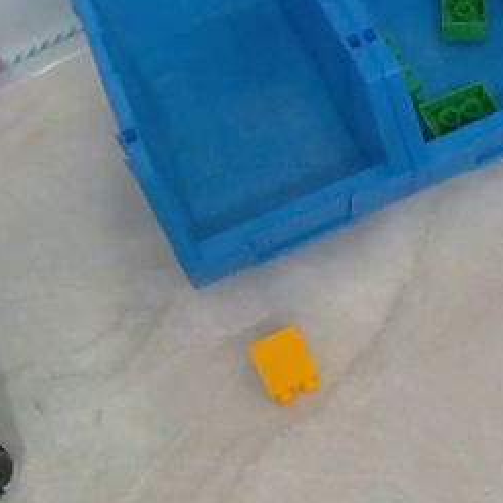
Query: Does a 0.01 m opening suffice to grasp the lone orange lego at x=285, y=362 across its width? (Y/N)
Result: N
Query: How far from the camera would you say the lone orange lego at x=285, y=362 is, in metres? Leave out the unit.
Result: 0.476
